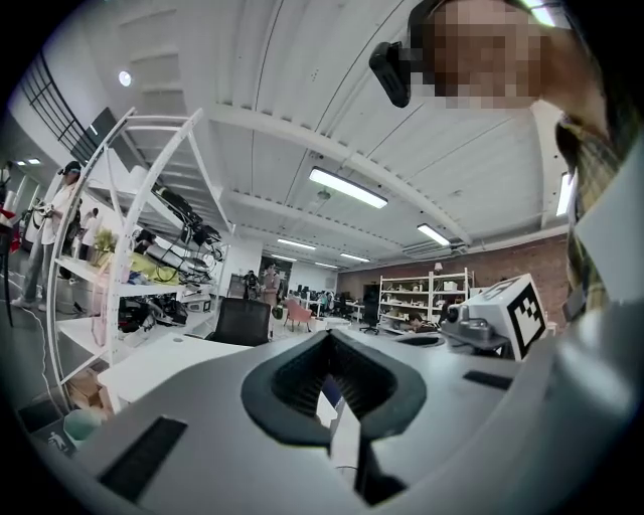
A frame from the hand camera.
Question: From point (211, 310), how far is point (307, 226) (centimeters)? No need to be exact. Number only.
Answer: 304

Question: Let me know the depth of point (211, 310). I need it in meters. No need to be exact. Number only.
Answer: 1.88

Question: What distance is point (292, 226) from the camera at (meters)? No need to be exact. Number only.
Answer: 4.32

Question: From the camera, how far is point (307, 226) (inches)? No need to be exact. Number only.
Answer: 163

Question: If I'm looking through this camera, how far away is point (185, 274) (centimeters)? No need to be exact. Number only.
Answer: 107

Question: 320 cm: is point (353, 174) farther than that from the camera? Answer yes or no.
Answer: No.

